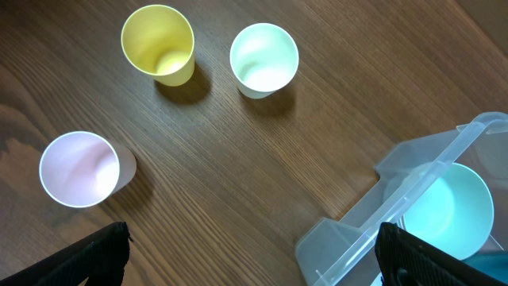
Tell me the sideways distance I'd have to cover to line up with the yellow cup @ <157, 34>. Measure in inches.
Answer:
My estimate is 4.7 inches left.
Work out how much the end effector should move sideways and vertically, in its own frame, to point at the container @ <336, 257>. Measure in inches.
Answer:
Go 3.1 inches right and 5.3 inches down.
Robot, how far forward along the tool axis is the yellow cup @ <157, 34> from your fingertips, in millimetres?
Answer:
It's 271 millimetres.
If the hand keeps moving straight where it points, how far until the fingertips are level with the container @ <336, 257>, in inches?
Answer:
Approximately 4.0 inches.
